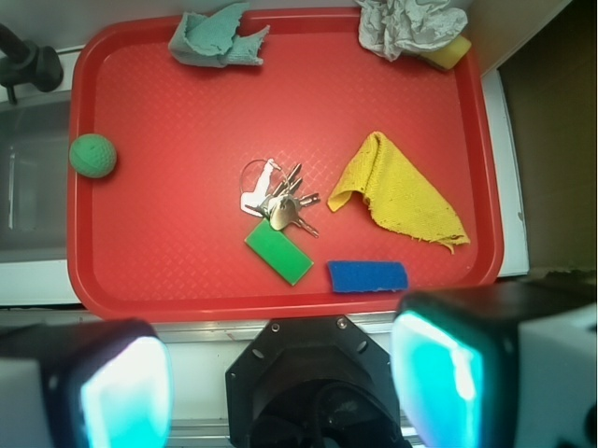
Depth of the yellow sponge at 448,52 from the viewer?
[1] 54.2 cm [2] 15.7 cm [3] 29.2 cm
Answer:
[3]
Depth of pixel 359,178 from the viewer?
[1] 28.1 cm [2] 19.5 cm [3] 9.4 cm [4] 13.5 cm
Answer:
[1]
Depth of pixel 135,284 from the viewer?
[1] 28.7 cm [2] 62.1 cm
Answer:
[1]
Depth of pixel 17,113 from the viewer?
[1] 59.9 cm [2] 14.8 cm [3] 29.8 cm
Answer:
[3]
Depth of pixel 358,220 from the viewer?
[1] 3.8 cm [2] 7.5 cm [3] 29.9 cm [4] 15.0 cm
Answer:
[3]
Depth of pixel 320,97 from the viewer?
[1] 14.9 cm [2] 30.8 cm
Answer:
[2]
